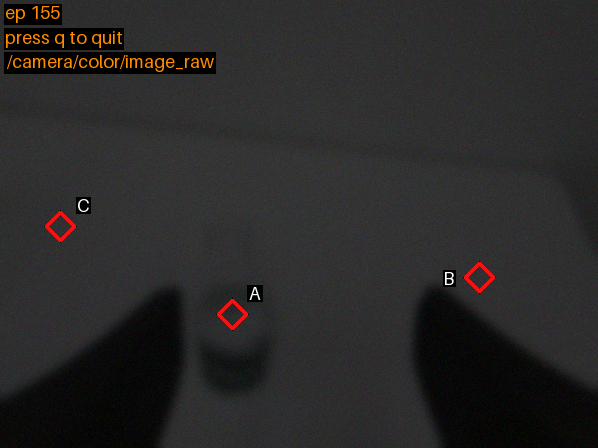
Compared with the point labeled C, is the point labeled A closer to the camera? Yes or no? Yes
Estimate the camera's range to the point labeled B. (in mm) 490
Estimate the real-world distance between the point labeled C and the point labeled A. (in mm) 298
